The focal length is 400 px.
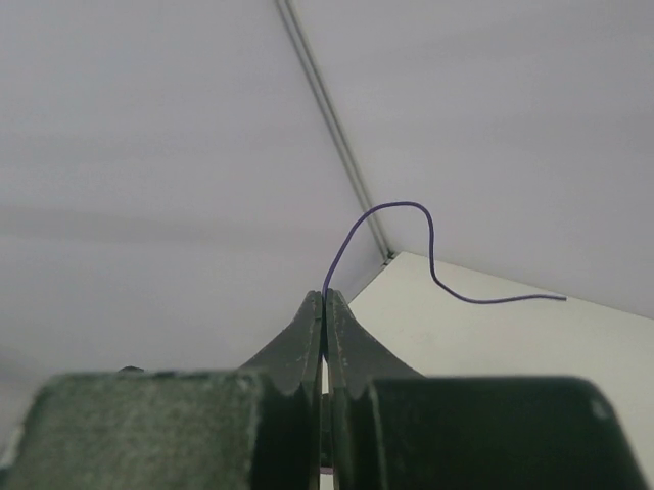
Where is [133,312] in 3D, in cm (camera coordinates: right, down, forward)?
(-40.3, 12.9, 82.0)

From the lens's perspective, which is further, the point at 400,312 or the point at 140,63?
the point at 400,312

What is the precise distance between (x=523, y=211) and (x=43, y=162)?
88.0 cm

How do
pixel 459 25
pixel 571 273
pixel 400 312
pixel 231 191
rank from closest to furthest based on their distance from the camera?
pixel 459 25
pixel 571 273
pixel 231 191
pixel 400 312

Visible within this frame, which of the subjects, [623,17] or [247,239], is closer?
[623,17]

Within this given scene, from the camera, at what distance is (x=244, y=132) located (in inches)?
34.77

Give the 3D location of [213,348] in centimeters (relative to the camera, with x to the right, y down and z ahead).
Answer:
(-27.6, 23.6, 95.4)

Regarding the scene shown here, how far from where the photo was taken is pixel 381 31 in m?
0.748

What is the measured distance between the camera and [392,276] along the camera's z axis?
1.125m

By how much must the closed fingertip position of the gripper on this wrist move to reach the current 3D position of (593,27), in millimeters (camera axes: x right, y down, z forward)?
(346, -308, 364)

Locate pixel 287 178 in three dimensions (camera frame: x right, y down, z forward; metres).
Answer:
(-0.099, -0.177, 0.976)

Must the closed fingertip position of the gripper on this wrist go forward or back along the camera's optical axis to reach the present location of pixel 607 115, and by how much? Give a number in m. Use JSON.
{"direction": "forward", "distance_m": 0.418}

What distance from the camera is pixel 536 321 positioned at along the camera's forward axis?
820mm

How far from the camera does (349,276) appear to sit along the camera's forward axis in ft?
3.880

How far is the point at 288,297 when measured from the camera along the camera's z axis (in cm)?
105.9

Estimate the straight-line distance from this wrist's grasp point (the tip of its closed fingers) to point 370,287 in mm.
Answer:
987

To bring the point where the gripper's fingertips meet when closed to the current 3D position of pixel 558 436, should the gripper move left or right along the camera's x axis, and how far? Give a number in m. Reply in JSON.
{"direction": "right", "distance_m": 0.019}

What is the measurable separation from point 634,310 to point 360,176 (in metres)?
0.680

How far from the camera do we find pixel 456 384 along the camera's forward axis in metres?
0.033

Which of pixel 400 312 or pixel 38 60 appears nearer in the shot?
pixel 38 60

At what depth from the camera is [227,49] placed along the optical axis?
82.0 cm

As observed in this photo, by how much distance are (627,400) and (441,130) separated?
0.570 m

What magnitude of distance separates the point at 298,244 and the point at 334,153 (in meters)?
0.257

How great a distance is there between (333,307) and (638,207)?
2.292 feet

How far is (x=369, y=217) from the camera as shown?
116.6 cm

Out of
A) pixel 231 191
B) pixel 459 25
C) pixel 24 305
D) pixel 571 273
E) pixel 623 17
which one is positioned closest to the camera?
pixel 623 17

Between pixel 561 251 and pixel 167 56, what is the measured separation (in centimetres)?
85.0
